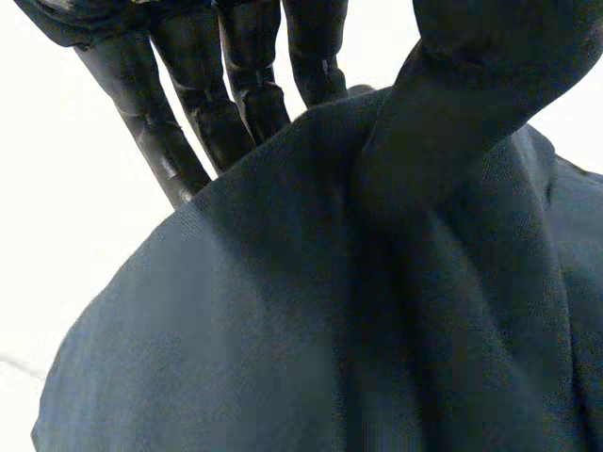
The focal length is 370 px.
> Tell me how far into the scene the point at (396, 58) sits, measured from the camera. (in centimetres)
61.3 centimetres
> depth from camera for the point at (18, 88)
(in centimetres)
46.9 centimetres
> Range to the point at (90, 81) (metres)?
0.493 metres
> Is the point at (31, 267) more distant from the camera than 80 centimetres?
no
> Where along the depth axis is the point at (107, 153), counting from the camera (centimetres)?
51.3 centimetres
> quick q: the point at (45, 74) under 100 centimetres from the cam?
yes
